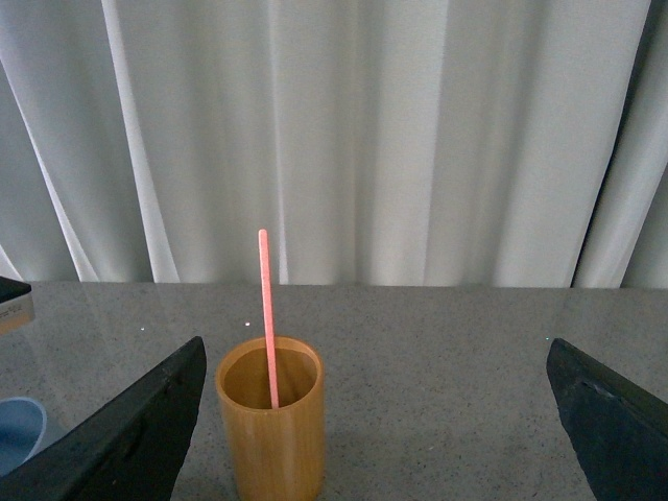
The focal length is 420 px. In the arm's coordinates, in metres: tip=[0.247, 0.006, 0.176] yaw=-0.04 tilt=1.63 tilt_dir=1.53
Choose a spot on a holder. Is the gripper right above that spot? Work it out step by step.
Holder: pixel (269, 432)
Where the gripper would land: below the picture
Offset right in the picture ≈ -0.057 m
Offset up in the picture ≈ 0.121 m
Picture right, in the arm's axes = (cos(yaw), sin(yaw)) = (cos(-0.04), sin(-0.04)) = (0.999, -0.040)
Picture up, in the arm's axes = (-sin(yaw), cos(yaw)) = (0.040, 0.999)
Move = offset right × picture right + offset up × picture up = -0.057 × (0.999, -0.040) + 0.121 × (0.040, 0.999) = (-0.052, 0.123) m
New position = tip + move = (0.247, 0.006) + (-0.052, 0.123) = (0.195, 0.129) m
Distance to move = √((-0.052)² + 0.123²) = 0.134 m
Lined up (within 0.02 m)? 0.134 ≥ 0.02, so no
